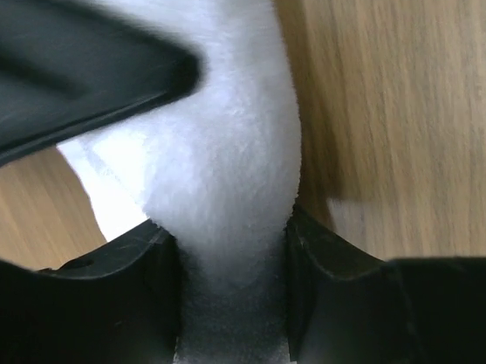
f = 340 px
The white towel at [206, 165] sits 1.9 inches from the gripper's fingertips.
